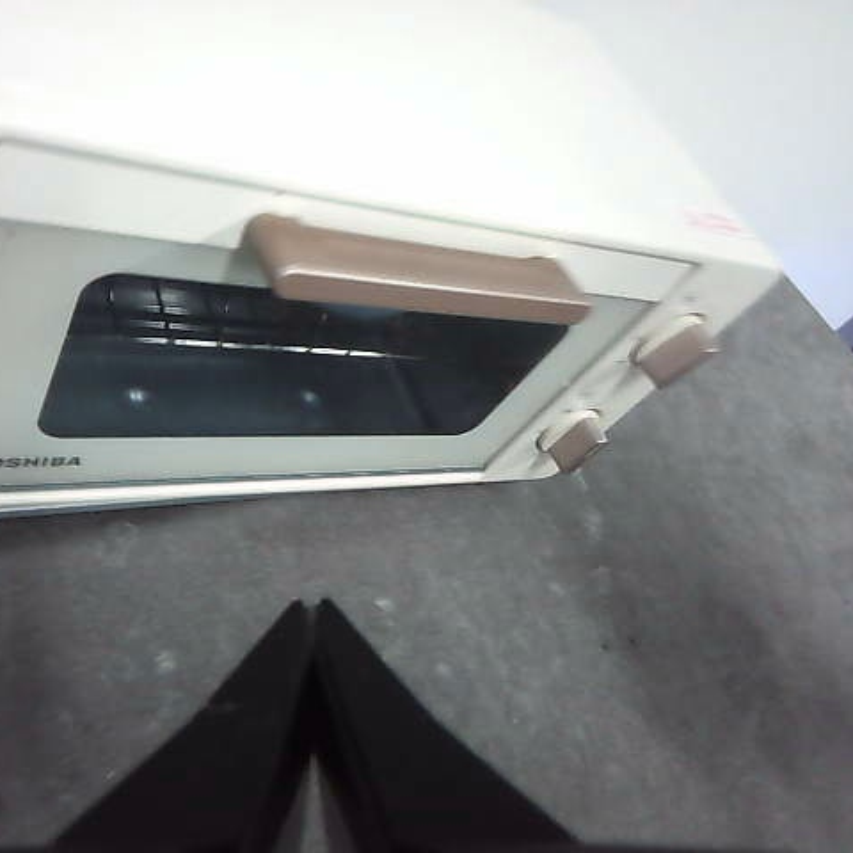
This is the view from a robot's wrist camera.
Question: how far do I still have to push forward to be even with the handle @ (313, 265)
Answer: 5.3in

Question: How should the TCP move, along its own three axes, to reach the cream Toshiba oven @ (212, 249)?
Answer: left 1.3in, up 1.4in, forward 5.9in

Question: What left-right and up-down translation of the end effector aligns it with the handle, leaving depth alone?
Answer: left 0.0in, up 1.3in

